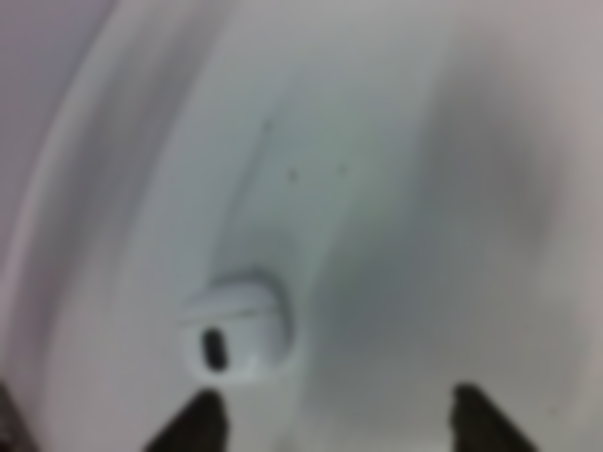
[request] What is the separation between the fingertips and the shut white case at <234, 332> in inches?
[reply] 2.8
